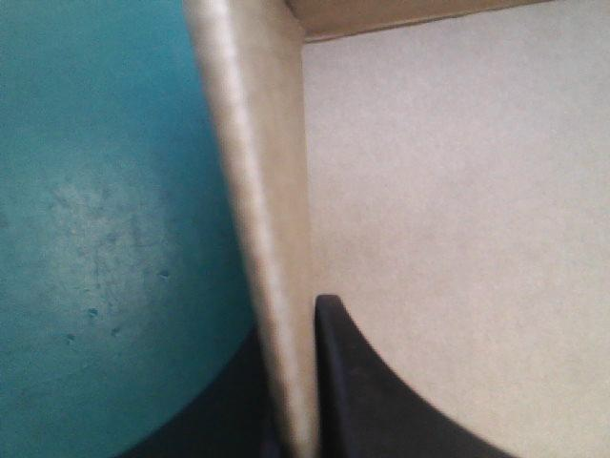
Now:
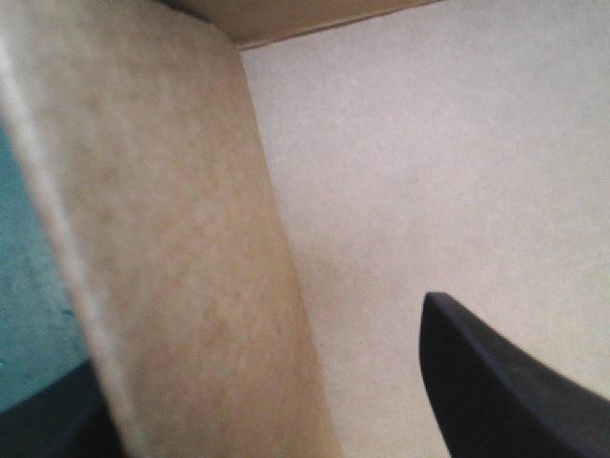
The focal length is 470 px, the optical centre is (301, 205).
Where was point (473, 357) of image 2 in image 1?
on the gripper
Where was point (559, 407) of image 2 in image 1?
on the gripper
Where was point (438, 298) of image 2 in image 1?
on the gripper
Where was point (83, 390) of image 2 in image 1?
on the gripper
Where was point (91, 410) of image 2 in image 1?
on the gripper
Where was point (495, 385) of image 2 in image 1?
on the gripper
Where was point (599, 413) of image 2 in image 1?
on the gripper
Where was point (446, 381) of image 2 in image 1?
on the gripper
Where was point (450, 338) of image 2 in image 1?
on the gripper
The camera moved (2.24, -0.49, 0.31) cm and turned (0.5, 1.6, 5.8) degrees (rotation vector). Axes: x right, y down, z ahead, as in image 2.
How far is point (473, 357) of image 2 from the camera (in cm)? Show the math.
In image 1: it moves with the camera, so can't triangulate
Estimated depth: about 8.9 cm
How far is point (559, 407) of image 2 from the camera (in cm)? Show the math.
In image 1: it moves with the camera, so can't triangulate
Estimated depth: about 7.0 cm
